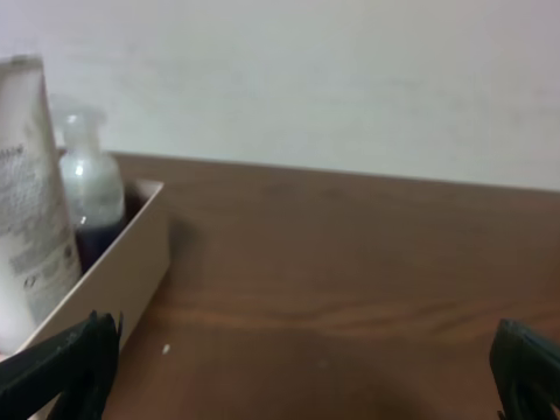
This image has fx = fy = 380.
So how far away from us is the spot at (x=397, y=191) in this picture?
A) 39.8 centimetres
B) 58.2 centimetres
C) 124.9 centimetres
D) 85.3 centimetres
Answer: B)
So how far away from us is the spot at (x=365, y=158) in this picture?
A) 33.9 centimetres
B) 10.2 centimetres
C) 18.6 centimetres
D) 62.0 centimetres
Answer: D)
So how far away from us is the spot at (x=26, y=203) in this picture?
A) 19.6 centimetres
B) 3.0 centimetres
C) 5.6 centimetres
D) 10.5 centimetres
Answer: A)
So how far away from us is the spot at (x=382, y=344) in this picture?
A) 51.7 centimetres
B) 32.0 centimetres
C) 83.4 centimetres
D) 19.8 centimetres
Answer: B)
